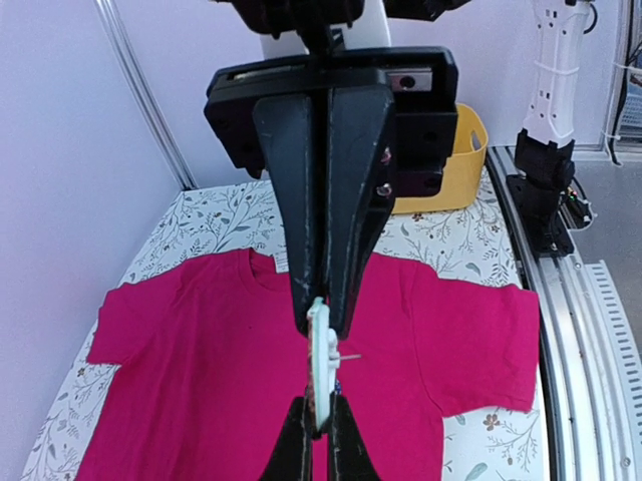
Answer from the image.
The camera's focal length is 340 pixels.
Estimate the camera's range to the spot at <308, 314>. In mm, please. About 94 millimetres.
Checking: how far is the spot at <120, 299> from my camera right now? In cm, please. About 55.9 centimetres.
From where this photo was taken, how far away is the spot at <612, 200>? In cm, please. Depth: 45.3 centimetres.
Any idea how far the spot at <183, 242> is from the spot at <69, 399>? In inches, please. It comes to 14.7 inches.
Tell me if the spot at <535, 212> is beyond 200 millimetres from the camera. Yes
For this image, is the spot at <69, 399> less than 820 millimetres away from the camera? Yes
